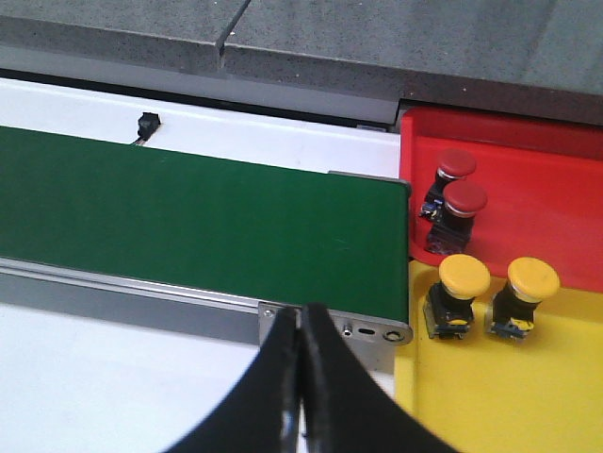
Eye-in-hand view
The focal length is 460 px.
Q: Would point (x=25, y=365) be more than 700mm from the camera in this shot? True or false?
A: False
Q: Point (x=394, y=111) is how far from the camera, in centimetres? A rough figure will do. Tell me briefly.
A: Point (x=394, y=111) has a depth from the camera of 59cm.
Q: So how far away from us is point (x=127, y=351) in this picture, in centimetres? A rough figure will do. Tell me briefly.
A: In this image, the depth of point (x=127, y=351) is roughly 39cm.
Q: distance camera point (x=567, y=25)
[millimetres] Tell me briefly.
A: The depth of point (x=567, y=25) is 629mm.
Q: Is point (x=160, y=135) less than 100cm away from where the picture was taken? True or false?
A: True
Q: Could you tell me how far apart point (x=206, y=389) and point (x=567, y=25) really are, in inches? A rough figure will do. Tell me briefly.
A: The 3D distance between point (x=206, y=389) and point (x=567, y=25) comes to 25in.
